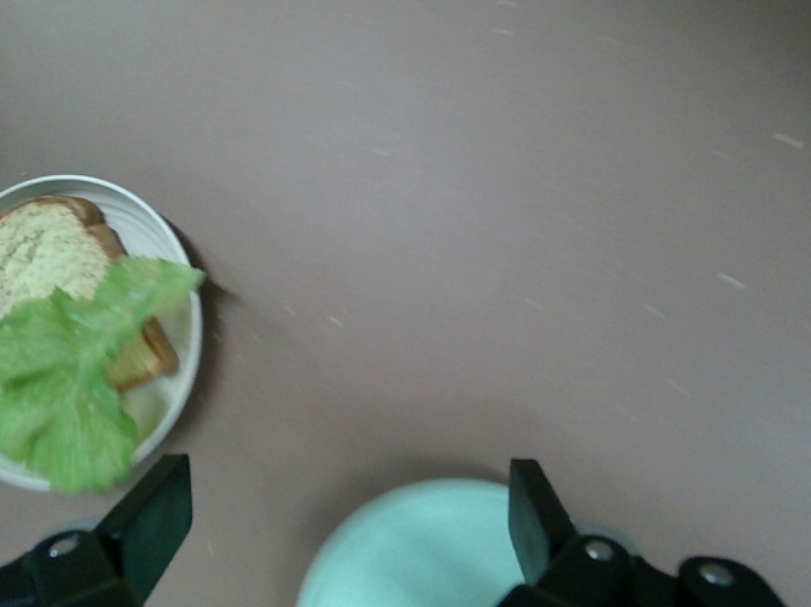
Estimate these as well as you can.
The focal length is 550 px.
Operator: how far forward along the approach axis is the mint-green plate @ x=425, y=544 relative to the finger tips
No need to be exact.
Robot: Around 14 cm forward.
Operator: How far ahead along the tool axis is the lettuce from the TCP? No need to be exact.
Robot: 15 cm along the approach axis.
Operator: For a straight-on approach to the mint-green plate @ x=425, y=544, what lateral and vertical repositioning does the gripper need first? No need to be exact.
Robot: I'd say 3 cm right and 12 cm down.
Operator: Left/right offset of the lettuce with respect to the end effector? No need to be exact.
Robot: 18 cm left to line up with the lettuce.
